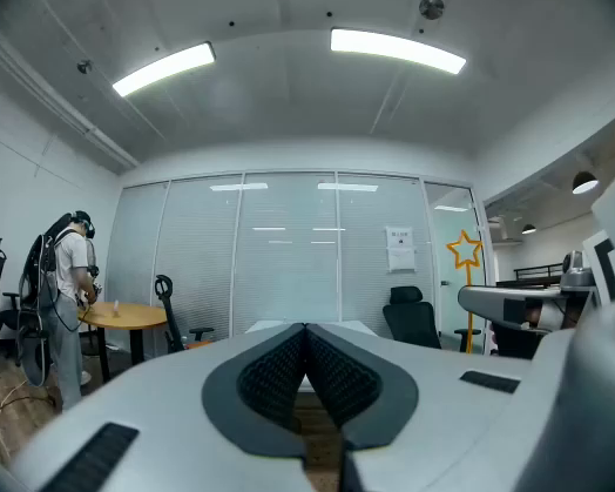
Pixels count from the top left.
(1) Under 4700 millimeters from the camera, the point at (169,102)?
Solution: Yes
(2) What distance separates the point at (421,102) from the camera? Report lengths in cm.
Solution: 192.4
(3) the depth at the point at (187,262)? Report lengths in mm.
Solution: 1829
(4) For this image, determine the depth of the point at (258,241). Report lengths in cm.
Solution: 186.2
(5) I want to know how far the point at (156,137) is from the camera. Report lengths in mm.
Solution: 2164
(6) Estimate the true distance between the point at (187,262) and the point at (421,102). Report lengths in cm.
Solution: 391.7
